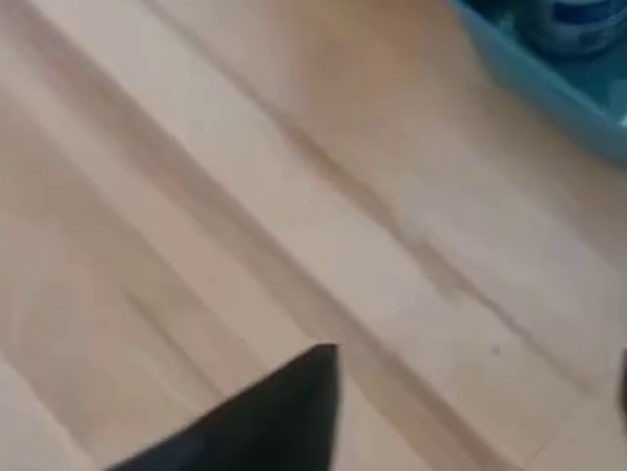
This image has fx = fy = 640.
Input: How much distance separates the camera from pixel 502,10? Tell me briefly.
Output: Maybe 29.6 cm.
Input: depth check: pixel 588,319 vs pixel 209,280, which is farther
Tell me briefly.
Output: That's pixel 209,280.
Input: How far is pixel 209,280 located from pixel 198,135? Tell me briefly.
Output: Roughly 7.6 cm.
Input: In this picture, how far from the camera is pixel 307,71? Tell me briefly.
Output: 32.8 cm or so.
